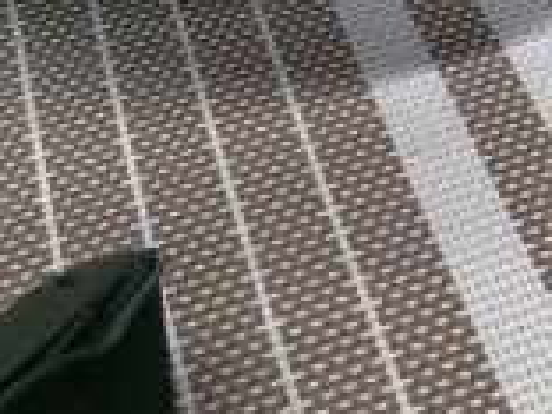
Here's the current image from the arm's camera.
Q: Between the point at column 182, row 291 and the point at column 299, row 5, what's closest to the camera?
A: the point at column 182, row 291
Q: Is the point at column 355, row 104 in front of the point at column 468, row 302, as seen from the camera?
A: no
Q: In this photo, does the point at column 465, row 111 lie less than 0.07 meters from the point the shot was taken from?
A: no
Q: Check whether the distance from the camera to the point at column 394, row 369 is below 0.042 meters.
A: no
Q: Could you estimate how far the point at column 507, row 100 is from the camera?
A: 0.116 meters
